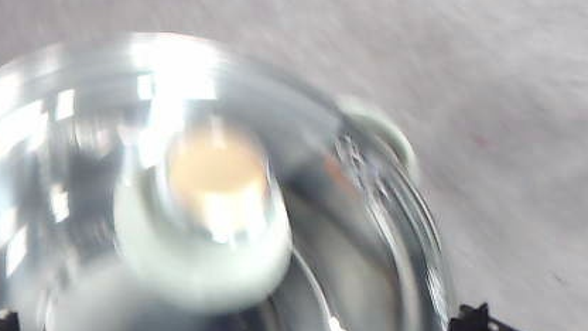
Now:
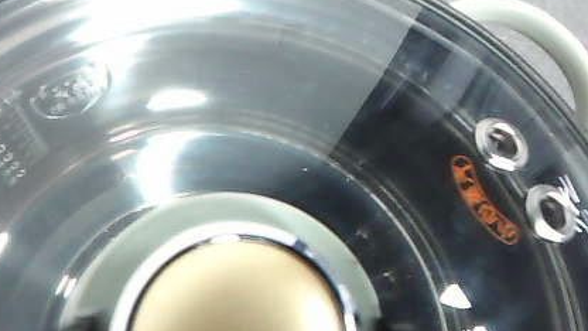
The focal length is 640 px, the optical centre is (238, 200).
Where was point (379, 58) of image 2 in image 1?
[287, 121]
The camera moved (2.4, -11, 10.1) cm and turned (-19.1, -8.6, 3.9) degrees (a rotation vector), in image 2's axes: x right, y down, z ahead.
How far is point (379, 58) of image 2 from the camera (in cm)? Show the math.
Same point in image 1: (287, 121)
Lens distortion: small
Without the rotation = (287, 121) rotated by (19.1, 8.6, -3.9) degrees = (383, -127)
Disparity in y = -127 - 58 = -185 px
Pixels from centre = -127 - 200 = -327 px
Depth = (focal length * move down - pixels from centre * move ahead) / disparity = (640 * (-11) - (-327) * 10.1) / (-185) = (-7040 - (-3302.7)) / (-185) = -3737.3 / (-185) = 20.2 cm
